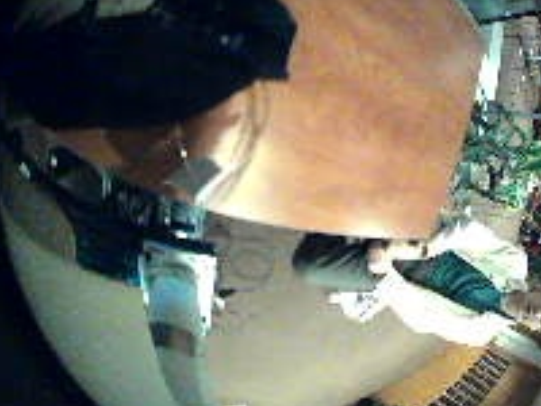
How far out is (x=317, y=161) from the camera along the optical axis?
0.29 m

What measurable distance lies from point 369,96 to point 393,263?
72.6 cm

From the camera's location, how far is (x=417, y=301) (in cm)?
64.2

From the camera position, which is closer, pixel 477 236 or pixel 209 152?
pixel 209 152

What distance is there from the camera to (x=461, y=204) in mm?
749

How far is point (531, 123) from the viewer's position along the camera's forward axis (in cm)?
129.3

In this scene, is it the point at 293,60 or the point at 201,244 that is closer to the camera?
the point at 293,60

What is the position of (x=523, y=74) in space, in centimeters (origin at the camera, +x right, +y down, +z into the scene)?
(359.8, -172.9, 92.9)

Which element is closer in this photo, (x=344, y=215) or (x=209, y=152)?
(x=209, y=152)

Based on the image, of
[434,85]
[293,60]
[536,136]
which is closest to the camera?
[293,60]

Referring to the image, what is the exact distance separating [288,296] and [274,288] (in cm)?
13.1

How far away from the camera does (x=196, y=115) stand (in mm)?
238

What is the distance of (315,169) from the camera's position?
0.972 ft

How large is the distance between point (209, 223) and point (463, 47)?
1.25 metres

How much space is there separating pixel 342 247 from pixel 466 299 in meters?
0.56

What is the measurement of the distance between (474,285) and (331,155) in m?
0.82

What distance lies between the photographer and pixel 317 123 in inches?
10.60

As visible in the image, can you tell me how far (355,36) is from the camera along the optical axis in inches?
8.63

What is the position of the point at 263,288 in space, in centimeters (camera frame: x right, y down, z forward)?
(-6.9, 53.4, 133.7)

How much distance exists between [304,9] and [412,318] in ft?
3.25

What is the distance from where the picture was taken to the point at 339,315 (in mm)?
1621

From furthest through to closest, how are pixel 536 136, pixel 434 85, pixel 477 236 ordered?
pixel 536 136
pixel 477 236
pixel 434 85

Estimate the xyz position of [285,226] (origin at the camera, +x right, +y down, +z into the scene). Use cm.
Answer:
(2.2, 3.5, 32.5)
